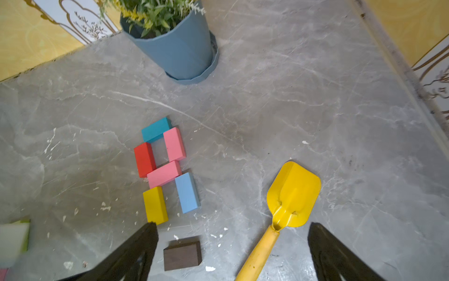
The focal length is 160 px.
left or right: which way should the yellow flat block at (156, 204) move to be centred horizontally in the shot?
Right.
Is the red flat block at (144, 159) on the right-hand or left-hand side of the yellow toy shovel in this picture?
Left.
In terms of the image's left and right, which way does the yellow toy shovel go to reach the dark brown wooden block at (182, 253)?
Left.
